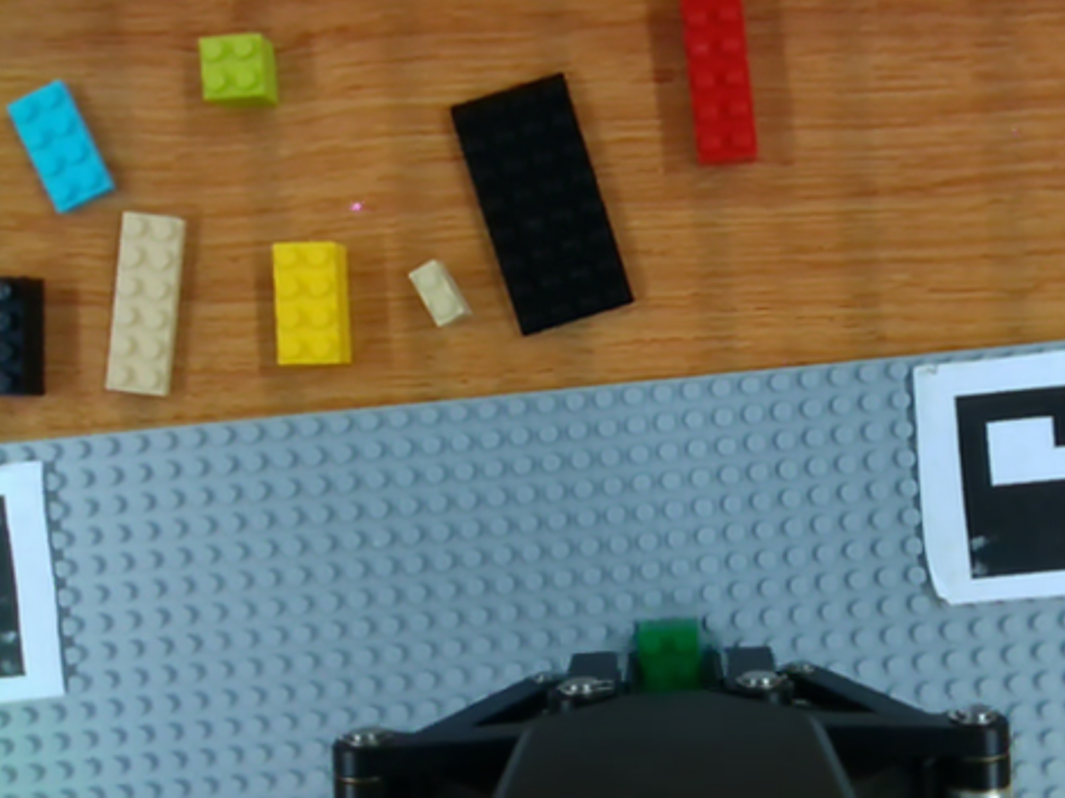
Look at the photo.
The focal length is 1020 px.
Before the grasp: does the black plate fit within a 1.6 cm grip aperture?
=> No.
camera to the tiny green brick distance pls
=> Depth: 26.7 cm.
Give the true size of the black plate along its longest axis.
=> My estimate is 6.4 cm.
